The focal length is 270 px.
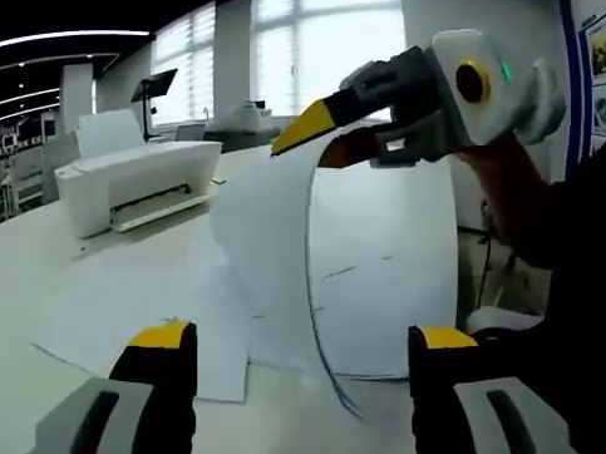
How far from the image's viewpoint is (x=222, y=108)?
9.719 ft

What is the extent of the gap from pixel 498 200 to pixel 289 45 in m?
2.822

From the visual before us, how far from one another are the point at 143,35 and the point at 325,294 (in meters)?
5.260

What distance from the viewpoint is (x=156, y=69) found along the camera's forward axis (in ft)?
11.072

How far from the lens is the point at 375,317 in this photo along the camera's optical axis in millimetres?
281

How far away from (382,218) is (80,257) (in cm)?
61.4

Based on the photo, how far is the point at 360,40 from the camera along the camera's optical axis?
6.510 feet

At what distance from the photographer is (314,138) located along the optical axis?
0.163 m

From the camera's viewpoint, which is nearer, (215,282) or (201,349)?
(201,349)

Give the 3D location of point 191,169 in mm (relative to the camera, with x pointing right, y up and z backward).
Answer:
(-292, 145, -635)

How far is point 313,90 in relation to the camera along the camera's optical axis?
7.890 feet

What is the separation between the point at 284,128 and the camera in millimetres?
2657

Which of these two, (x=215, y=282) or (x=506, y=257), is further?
(x=506, y=257)

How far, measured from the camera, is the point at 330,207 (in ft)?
1.987

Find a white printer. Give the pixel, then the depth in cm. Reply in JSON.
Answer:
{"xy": [136, 183], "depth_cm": 50.7}

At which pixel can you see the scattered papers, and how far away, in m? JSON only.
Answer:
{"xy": [142, 306], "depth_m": 0.280}

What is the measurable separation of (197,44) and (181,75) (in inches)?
21.99

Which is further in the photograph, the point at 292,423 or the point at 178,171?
the point at 178,171

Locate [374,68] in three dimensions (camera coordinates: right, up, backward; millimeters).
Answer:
(50, 107, -152)
